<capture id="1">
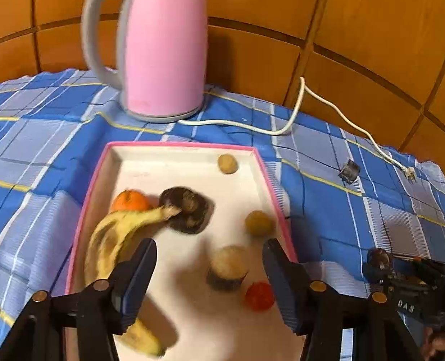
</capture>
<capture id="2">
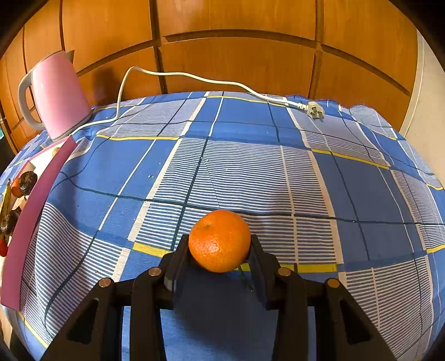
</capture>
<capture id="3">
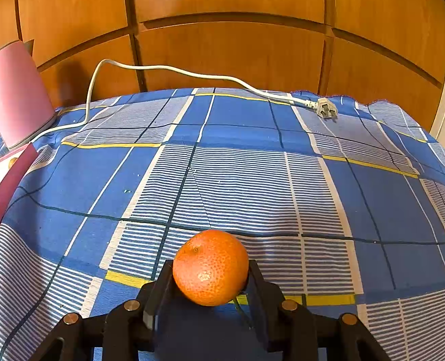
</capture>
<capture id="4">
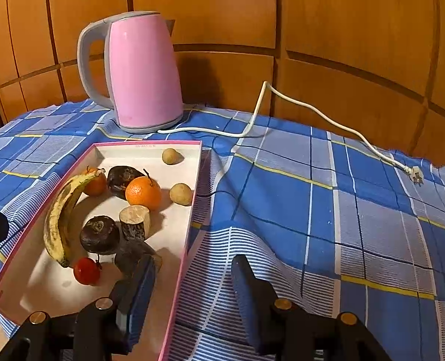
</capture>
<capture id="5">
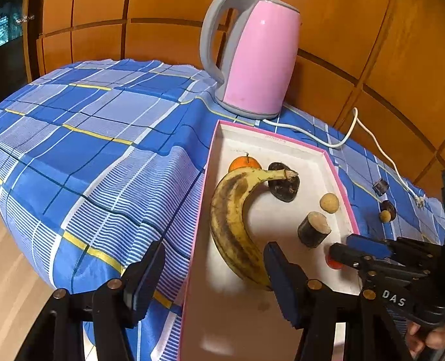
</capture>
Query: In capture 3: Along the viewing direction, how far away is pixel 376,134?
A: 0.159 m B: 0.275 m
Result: B
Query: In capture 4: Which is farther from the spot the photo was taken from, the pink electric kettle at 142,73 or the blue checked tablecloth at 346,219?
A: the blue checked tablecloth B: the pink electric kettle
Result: B
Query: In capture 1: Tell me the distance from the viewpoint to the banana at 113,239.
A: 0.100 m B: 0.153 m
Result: B
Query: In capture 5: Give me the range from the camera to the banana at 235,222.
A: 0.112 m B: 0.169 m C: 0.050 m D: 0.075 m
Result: B
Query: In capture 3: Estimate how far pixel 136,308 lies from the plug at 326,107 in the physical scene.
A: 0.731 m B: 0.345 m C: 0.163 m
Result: B
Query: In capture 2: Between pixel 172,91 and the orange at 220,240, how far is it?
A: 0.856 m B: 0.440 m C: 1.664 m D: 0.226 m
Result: B
